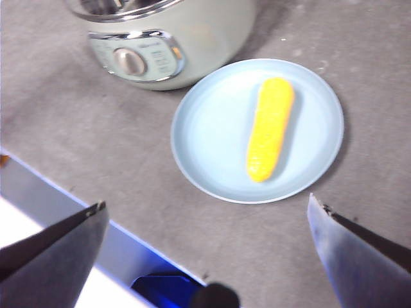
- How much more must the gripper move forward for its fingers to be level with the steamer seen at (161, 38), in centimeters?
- About 23.4 centimeters.
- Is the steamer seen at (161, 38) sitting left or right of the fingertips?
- Left, I think.
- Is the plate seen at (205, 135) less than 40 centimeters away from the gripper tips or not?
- Yes
